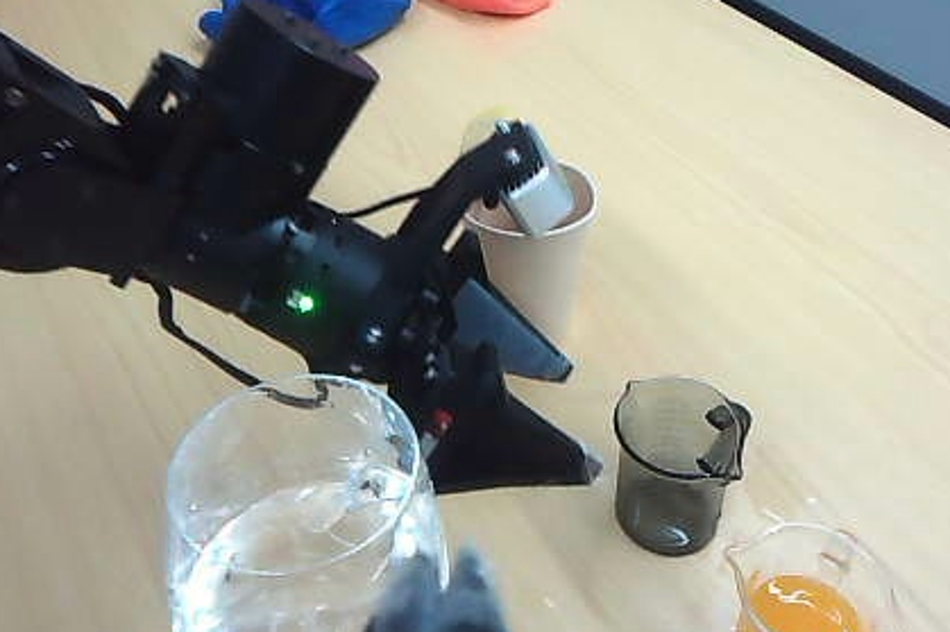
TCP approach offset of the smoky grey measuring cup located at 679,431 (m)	0.284
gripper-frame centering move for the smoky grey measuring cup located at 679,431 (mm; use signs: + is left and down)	[-66, 273]
